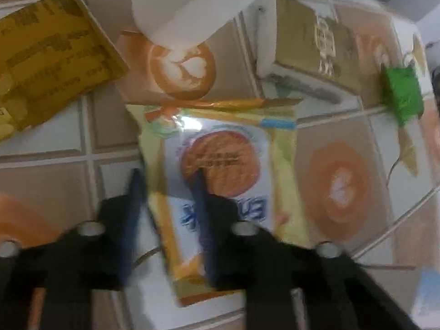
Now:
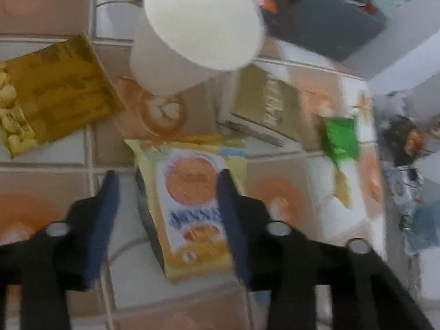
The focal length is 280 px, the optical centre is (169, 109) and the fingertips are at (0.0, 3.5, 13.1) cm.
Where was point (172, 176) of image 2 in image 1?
[190, 158]
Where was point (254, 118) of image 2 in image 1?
[303, 67]
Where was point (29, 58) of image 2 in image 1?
[1, 24]
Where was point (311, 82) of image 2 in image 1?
[361, 24]
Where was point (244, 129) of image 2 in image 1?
[291, 82]
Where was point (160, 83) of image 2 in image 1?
[172, 28]
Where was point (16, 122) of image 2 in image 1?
out of view
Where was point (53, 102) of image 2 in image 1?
[31, 72]
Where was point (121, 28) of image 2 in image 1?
out of view
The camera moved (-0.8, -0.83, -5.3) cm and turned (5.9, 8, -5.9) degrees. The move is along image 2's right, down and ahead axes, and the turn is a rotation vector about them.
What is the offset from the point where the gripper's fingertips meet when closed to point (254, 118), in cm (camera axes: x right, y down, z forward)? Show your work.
Same point in image 1: (303, 67)
Lens distortion: too large to triangulate
Depth by eye ≈ 20.9 cm
Right of the camera ≈ 6.5 cm
Down from the camera ≈ 0.7 cm
Offset = (right, down, depth) - fingertips = (6.5, 0.7, 20.9) - (0.0, 3.5, 13.1) = (6.5, -2.8, 7.8) cm
Between the fingers? no
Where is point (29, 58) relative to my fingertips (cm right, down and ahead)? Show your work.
Same point in image 1: (1, 24)
Lens distortion: too large to triangulate
Depth by eye ≈ 16.8 cm
Right of the camera ≈ -9.3 cm
Down from the camera ≈ -3.4 cm
Offset = (right, down, depth) - fingertips = (-9.3, -3.4, 16.8) - (0.0, 3.5, 13.1) = (-9.3, -6.9, 3.7) cm
Between the fingers? no
